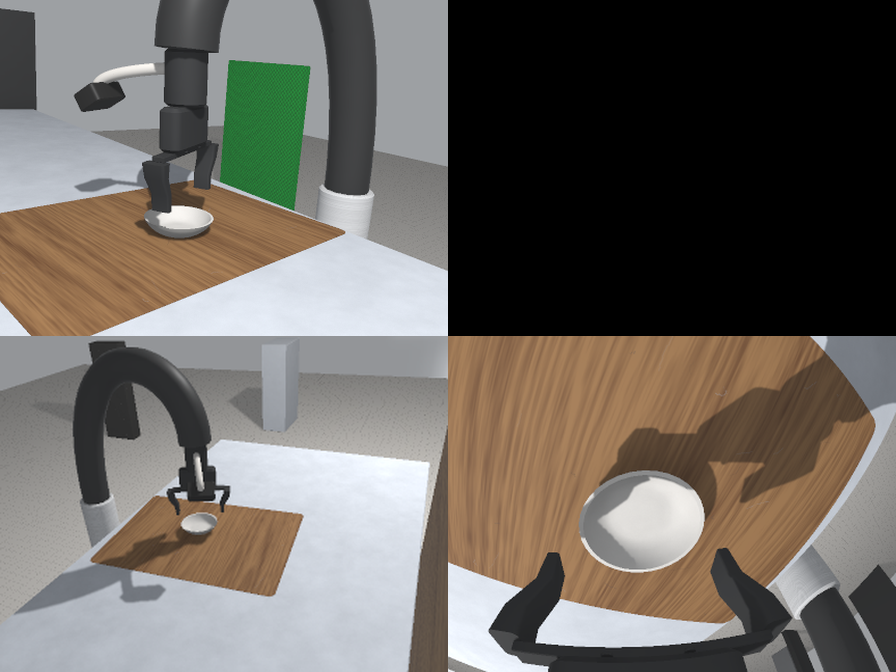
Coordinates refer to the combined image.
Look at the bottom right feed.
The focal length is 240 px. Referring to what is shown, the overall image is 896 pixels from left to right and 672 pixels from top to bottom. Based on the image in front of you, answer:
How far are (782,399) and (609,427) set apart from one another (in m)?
0.124

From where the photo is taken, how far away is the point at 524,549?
174 millimetres

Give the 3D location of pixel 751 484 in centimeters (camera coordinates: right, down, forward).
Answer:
(6.4, -1.5, 18.6)

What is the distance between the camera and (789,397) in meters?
0.154

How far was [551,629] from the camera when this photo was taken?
0.812 feet

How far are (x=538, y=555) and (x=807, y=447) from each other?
0.246 meters

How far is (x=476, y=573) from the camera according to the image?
0.584 ft

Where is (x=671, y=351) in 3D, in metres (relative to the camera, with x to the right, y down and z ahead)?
(0.004, -0.089, 0.123)

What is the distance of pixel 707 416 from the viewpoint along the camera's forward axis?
0.491 ft

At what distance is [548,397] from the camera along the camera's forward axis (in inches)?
4.74

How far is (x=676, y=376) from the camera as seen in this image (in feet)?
0.433

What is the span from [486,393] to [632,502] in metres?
0.126

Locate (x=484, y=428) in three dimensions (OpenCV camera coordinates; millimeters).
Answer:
(-120, -51, 117)

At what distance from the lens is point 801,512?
0.218 meters

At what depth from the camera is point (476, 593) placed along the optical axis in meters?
0.194
